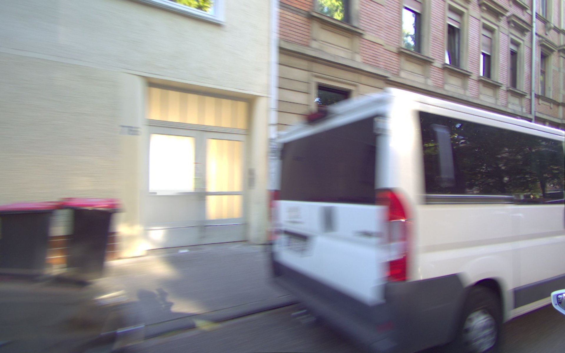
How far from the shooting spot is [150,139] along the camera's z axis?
555 cm

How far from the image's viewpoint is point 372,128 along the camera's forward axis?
2031 mm

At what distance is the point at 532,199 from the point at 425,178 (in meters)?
1.62

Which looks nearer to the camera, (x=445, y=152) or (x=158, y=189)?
(x=445, y=152)

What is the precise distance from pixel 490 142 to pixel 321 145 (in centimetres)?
151

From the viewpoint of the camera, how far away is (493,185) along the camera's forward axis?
2485 millimetres

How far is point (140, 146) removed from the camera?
203 inches

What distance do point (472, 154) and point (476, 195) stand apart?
0.32 meters

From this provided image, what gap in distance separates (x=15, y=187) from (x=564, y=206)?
22.9 feet

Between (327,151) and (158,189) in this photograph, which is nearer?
(327,151)

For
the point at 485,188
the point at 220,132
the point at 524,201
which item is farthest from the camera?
the point at 220,132

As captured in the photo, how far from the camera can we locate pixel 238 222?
21.1 ft

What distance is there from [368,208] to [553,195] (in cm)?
231

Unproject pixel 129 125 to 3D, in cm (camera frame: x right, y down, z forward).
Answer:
(-267, -88, 497)

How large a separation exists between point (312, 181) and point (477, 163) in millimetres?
1394

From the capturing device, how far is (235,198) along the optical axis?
7312mm

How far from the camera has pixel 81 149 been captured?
4.60m

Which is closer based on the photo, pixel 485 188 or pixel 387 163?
pixel 387 163

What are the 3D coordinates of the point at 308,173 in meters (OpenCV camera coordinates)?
(0.25, -0.05, 2.96)

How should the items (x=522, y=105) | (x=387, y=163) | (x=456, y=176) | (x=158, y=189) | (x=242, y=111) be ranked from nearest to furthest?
1. (x=387, y=163)
2. (x=456, y=176)
3. (x=158, y=189)
4. (x=242, y=111)
5. (x=522, y=105)

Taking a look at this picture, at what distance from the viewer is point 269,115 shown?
6170mm

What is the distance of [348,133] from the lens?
93.6 inches

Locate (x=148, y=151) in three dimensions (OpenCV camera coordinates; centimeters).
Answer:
(-258, -50, 548)
